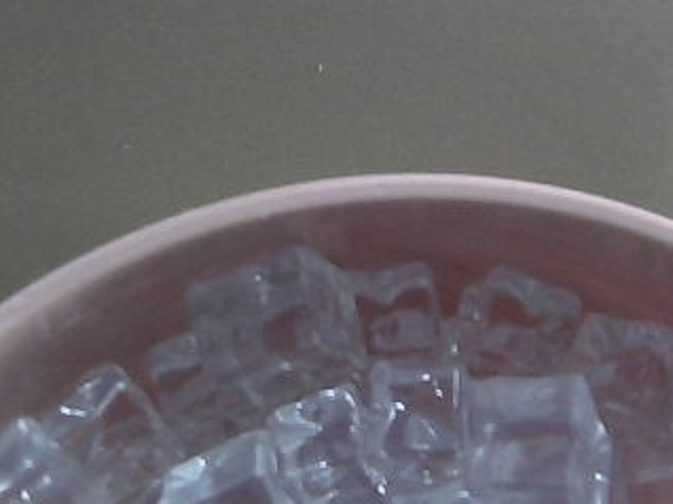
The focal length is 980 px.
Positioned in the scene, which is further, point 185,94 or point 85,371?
point 185,94

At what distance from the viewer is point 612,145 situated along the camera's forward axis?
23.6cm

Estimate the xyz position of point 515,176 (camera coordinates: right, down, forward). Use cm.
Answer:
(4.3, -1.8, 23.6)

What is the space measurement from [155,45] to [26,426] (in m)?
0.099

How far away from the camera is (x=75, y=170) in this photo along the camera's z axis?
231mm

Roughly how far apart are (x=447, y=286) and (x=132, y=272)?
5.7 cm

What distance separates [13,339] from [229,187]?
0.085m

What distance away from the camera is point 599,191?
9.36 inches

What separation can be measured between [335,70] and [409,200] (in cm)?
8.2

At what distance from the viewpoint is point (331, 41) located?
232 millimetres

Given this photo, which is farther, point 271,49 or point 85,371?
point 271,49

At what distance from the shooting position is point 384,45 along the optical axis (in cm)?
23.2

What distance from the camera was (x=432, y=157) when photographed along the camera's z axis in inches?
9.22

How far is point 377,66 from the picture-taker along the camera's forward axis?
23.3 centimetres

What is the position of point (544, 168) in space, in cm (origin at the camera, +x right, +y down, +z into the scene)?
(5.0, -2.0, 23.6)

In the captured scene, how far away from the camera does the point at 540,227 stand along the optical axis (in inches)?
6.52

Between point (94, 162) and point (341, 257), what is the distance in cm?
8.7

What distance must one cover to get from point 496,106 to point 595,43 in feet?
0.095

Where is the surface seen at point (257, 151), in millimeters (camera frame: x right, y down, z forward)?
(-19, -24, 232)

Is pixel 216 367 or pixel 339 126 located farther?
pixel 339 126

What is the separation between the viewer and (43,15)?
0.228 m
